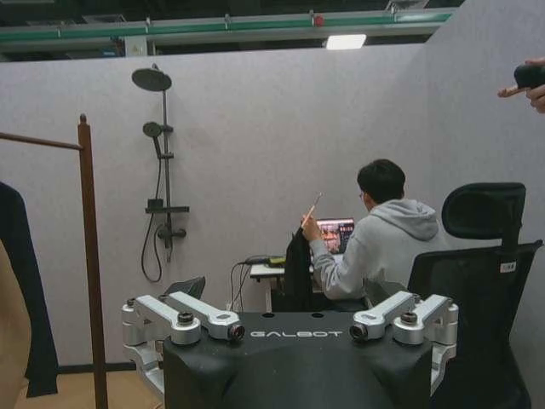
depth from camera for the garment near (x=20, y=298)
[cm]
around 93.7 cm
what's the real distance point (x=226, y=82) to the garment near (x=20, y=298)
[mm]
around 1814 mm
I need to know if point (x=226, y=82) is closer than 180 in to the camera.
yes
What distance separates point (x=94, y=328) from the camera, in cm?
around 144.4 cm
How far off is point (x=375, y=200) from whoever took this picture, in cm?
around 139.2 cm
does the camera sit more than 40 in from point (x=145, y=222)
yes
